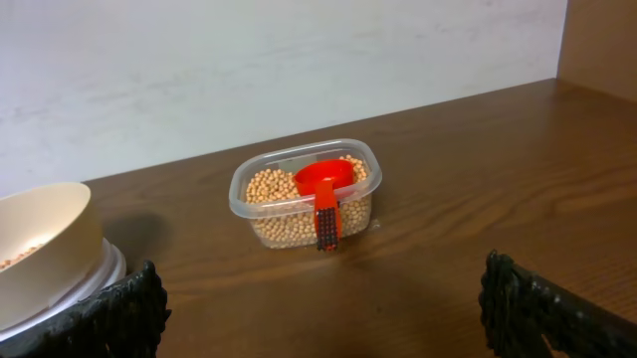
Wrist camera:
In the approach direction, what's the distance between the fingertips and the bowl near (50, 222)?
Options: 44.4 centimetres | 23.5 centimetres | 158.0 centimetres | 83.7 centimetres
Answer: 23.5 centimetres
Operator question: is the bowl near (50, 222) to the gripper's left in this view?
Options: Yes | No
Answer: Yes
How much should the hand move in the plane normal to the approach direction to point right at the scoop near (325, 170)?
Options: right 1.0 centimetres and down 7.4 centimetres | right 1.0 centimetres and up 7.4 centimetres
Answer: right 1.0 centimetres and down 7.4 centimetres
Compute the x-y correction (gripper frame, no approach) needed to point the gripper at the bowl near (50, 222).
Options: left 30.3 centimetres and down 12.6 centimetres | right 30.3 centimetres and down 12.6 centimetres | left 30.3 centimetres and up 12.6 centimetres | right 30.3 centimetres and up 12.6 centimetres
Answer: left 30.3 centimetres and down 12.6 centimetres
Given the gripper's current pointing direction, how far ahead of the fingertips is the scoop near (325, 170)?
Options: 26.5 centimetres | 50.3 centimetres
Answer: 26.5 centimetres
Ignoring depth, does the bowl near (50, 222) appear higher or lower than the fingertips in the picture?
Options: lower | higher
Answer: higher
